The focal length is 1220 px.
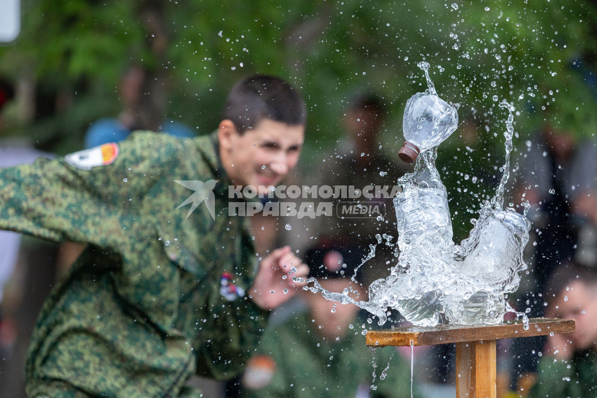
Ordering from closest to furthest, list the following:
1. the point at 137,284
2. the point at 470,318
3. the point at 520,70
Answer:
the point at 470,318 < the point at 137,284 < the point at 520,70

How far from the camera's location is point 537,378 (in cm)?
567

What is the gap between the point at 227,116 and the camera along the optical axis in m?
4.89

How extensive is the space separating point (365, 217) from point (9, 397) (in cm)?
219

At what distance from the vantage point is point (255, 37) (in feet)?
18.8

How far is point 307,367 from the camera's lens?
5014 millimetres

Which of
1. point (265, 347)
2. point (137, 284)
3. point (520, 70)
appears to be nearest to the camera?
point (137, 284)

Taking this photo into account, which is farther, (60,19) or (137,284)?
(60,19)

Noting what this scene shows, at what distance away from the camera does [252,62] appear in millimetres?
5700

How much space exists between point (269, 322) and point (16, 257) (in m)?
2.09

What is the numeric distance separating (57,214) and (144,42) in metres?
2.20

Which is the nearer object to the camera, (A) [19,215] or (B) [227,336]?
(A) [19,215]

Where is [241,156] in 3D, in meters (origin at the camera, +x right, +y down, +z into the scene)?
(-0.21, -0.16, 4.53)

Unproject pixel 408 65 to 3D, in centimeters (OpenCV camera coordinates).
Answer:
(52, -63, 580)

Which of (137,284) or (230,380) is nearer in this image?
(137,284)

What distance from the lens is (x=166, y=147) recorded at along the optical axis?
412 cm

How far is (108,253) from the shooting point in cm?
384

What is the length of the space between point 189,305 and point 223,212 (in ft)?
1.29

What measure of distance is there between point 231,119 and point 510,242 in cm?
166

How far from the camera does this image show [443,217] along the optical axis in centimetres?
336

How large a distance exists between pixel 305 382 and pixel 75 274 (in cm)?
142

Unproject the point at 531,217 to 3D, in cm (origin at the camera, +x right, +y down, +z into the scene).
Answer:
(115, 9, 605)

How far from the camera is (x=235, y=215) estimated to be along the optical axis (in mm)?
4562
